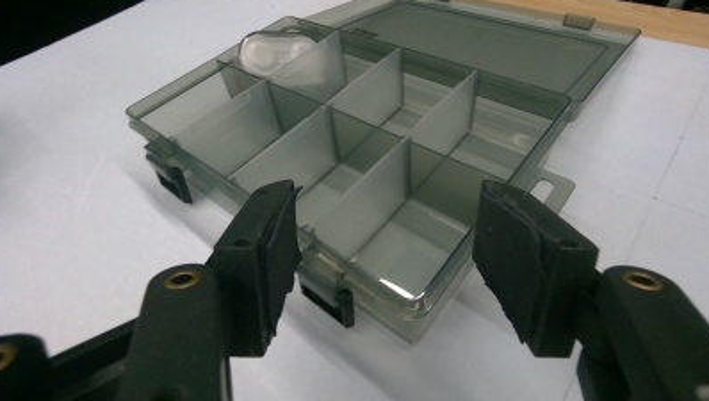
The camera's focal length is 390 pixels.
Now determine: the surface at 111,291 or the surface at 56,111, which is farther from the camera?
The surface at 56,111.
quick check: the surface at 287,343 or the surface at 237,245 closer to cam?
The surface at 237,245.
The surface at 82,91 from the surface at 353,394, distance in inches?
Approx. 12.9 inches.
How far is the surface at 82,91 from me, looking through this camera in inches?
Approx. 12.5 inches.
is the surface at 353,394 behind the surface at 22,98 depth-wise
No.
